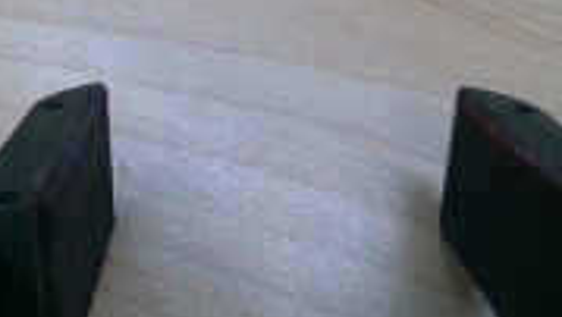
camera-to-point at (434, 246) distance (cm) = 11.2
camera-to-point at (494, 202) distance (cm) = 8.6
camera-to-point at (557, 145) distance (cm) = 8.1
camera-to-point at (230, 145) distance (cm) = 11.6
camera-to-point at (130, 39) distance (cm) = 12.3
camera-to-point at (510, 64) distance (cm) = 12.8
